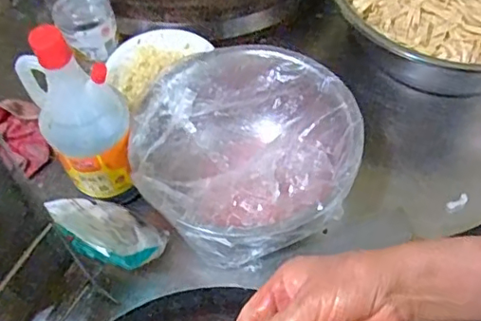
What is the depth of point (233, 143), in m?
0.57
